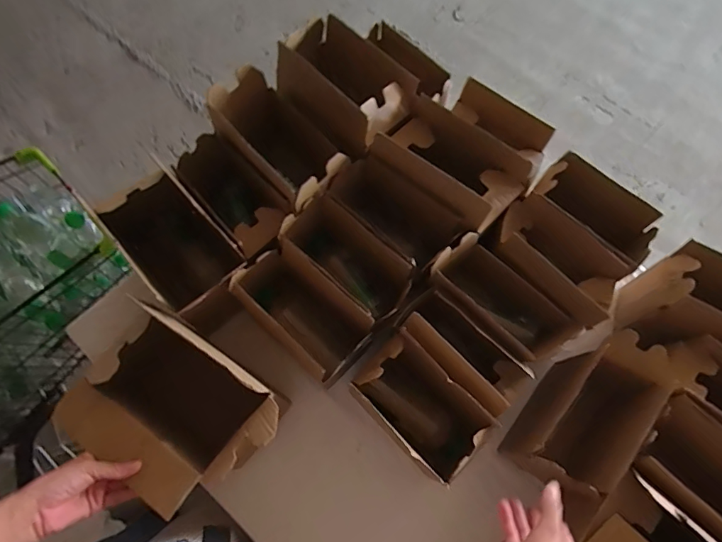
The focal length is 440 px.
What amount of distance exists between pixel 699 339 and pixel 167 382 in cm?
90.2

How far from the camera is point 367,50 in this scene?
876 millimetres

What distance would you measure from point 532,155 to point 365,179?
321 millimetres

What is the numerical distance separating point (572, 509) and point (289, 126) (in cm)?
83.1

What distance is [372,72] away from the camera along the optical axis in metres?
0.92

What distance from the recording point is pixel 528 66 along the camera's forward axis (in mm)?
2048

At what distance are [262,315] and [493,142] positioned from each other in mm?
471

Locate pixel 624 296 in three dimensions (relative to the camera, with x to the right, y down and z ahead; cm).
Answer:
(48.6, 4.6, 81.3)

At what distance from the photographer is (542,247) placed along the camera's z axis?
758mm

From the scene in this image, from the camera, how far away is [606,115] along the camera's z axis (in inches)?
74.51

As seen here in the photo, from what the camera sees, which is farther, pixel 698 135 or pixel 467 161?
pixel 698 135

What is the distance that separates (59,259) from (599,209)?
3.520 feet

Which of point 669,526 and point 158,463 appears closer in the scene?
point 158,463

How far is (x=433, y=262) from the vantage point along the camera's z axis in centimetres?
68.3

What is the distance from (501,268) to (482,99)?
305mm

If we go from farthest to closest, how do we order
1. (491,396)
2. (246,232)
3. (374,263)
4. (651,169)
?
1. (651,169)
2. (374,263)
3. (246,232)
4. (491,396)

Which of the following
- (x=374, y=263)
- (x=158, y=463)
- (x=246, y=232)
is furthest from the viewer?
(x=374, y=263)

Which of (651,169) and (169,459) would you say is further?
(651,169)

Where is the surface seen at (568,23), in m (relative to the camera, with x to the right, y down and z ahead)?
(0.959, -1.143, 2.041)

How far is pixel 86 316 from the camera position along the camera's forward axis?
32.55 inches

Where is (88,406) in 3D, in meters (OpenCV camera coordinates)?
(-0.367, 0.182, 0.594)

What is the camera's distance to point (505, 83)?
205.8 centimetres

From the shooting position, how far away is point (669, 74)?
1.98 m
